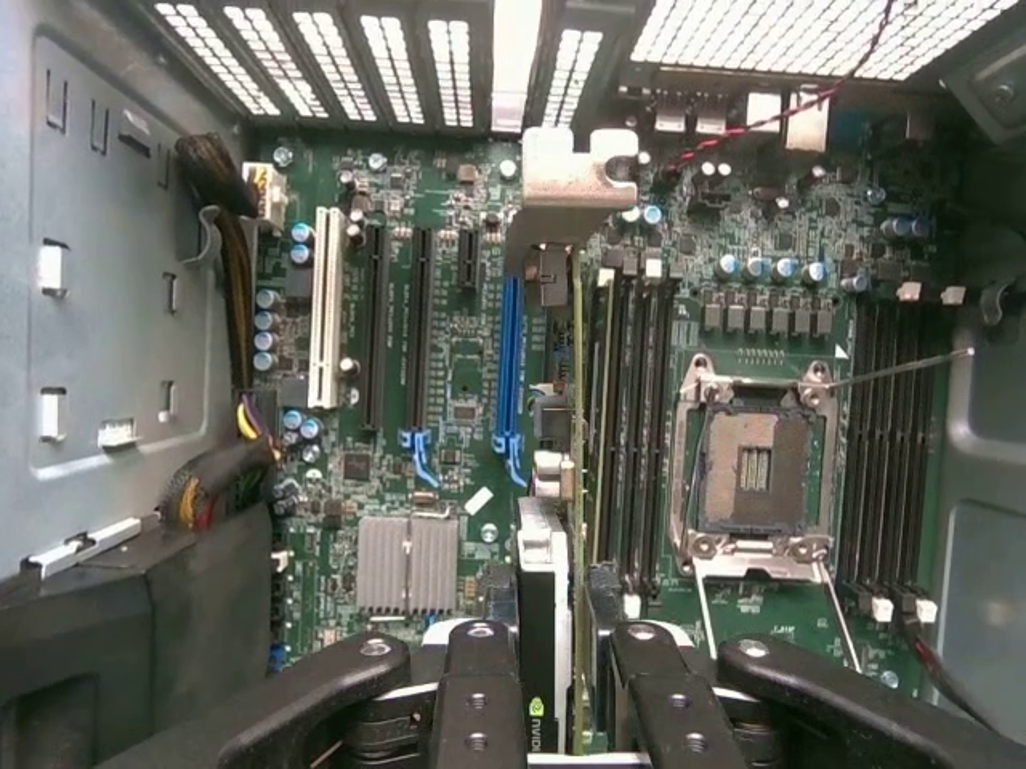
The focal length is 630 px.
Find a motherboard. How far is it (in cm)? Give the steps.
Location: (767, 279)
Endpoints: (259, 381), (943, 407)
Apparent span = sqrt((943 - 259)^2 + (407 - 381)^2) = 684 px
Physical span ≈ 31.8 cm
Distance from the camera = focal length * physical span / apparent span = 630 * 31.8 / 684 = 29.3 cm
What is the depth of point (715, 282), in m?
0.289
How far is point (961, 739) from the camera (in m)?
0.077
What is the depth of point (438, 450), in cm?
28.7
